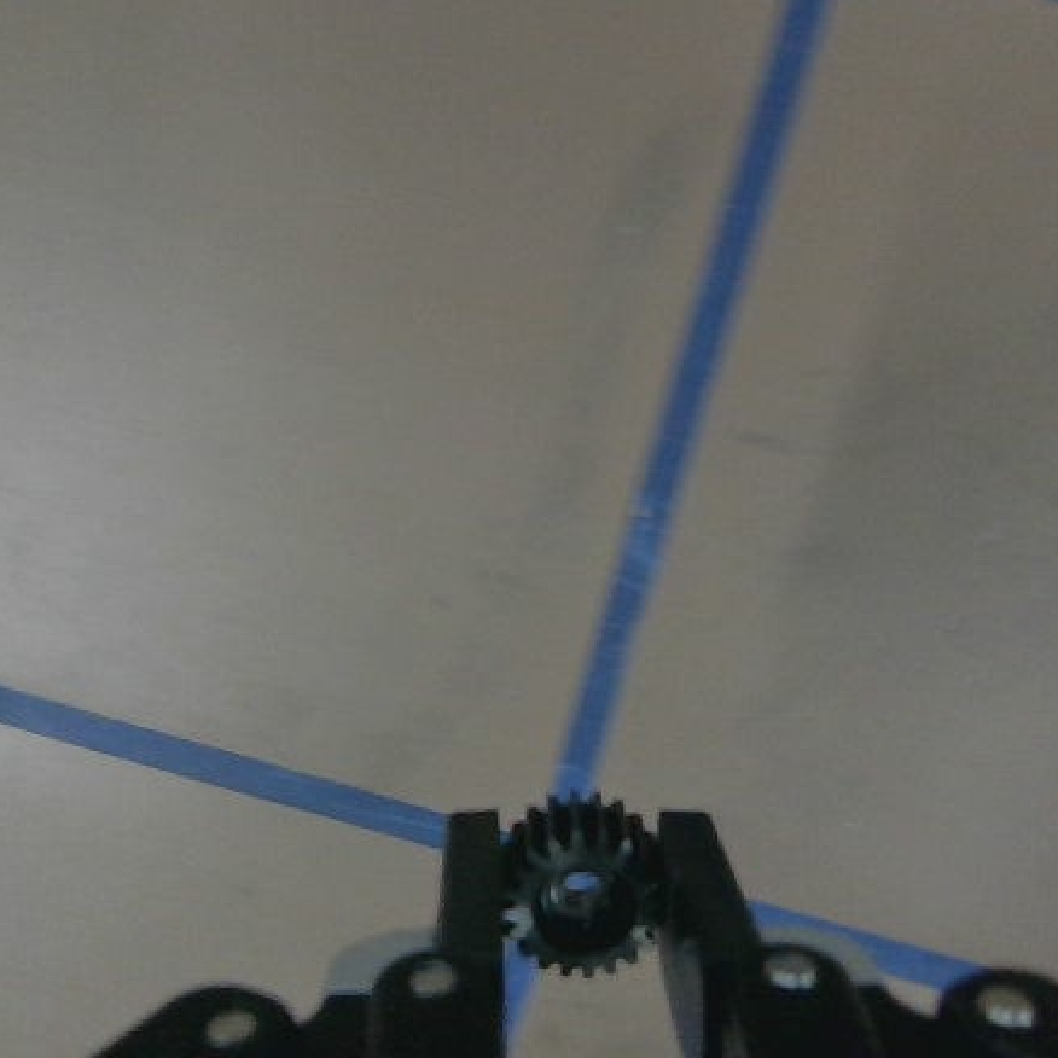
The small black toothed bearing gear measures 18 millimeters across.
